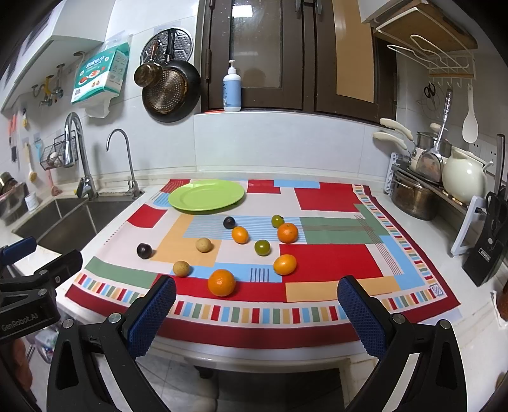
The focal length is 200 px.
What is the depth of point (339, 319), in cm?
21.9
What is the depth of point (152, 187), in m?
0.651
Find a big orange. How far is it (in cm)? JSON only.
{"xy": [221, 280], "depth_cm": 24.7}
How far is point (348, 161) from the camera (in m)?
0.615
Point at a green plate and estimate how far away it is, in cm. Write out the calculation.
Pixel: (200, 195)
Endpoints: (168, 198), (244, 191)
Apparent size = √((244 - 168)² + (198 - 191)²) = 76 px
Actual size ≈ 21.8 cm
Distance = focal length · actual size / apparent size = 200 · 21.8 / 76 = 57.4 cm
